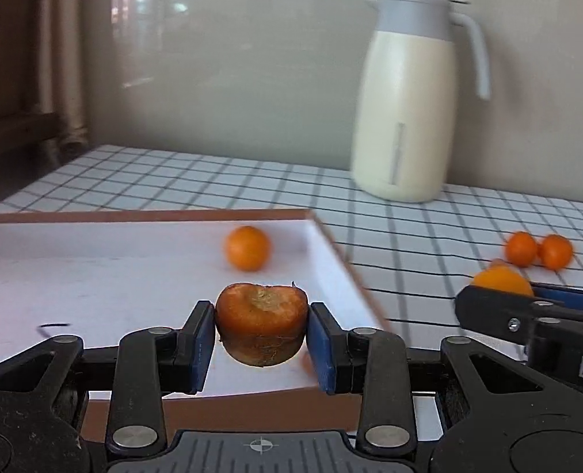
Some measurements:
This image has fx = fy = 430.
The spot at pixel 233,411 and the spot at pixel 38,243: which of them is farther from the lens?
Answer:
spot at pixel 38,243
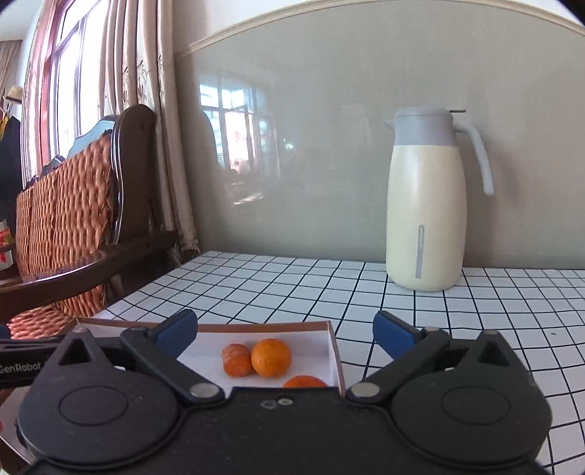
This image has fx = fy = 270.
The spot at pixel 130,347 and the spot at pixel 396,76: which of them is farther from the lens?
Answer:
spot at pixel 396,76
